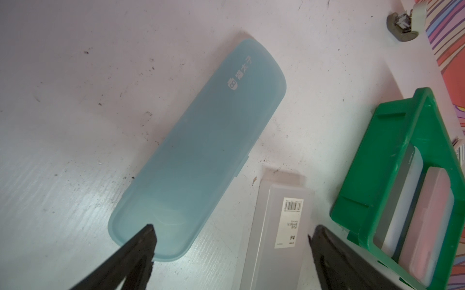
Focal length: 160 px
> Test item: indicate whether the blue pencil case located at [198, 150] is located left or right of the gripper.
left
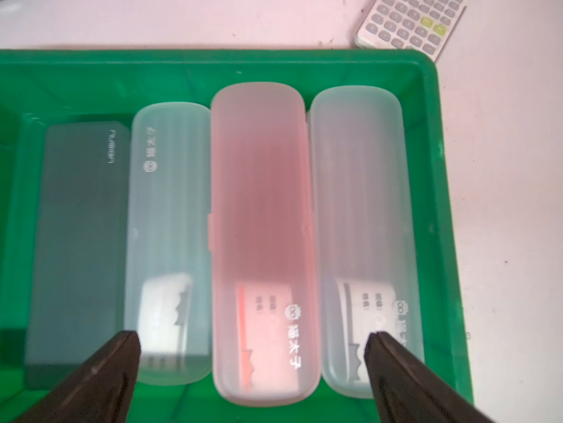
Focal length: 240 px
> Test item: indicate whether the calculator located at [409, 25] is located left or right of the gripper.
right
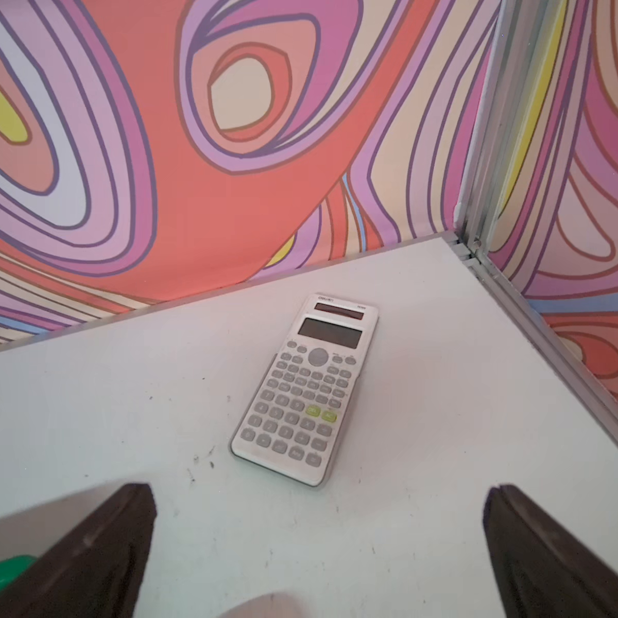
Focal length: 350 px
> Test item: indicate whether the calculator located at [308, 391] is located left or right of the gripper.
left
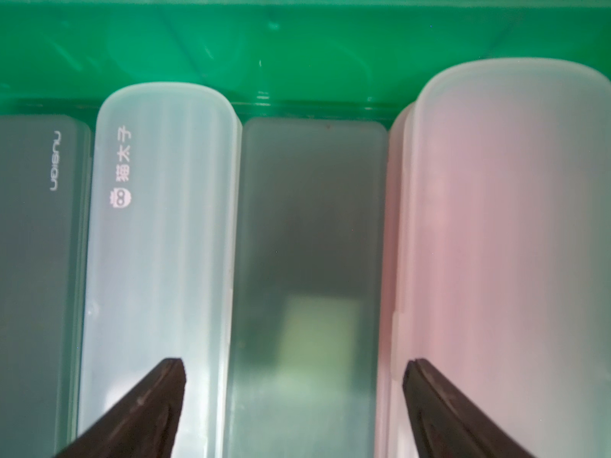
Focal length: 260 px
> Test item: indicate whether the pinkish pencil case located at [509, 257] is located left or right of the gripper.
right
